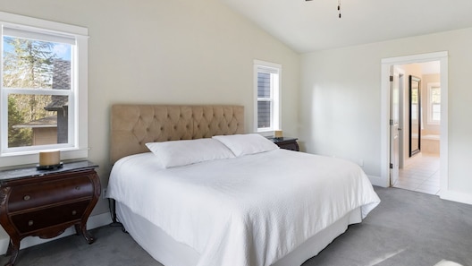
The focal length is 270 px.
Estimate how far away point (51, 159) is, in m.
2.53
